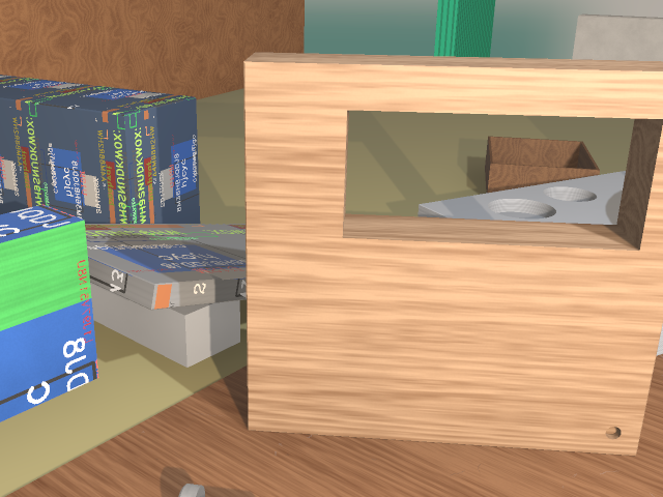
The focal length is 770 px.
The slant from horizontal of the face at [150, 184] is 90°.
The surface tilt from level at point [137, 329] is 90°.
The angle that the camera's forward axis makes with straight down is 69°.
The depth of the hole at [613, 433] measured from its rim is 0.4 centimeters.
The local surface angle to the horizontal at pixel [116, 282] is 76°.
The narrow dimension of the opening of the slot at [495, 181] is 4.7 centimeters.
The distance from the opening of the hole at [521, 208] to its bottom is 1.0 centimeters.
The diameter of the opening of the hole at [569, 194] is 3.6 centimeters.
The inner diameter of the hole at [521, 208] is 4.4 centimeters.
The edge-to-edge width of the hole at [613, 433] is 0.6 centimeters.
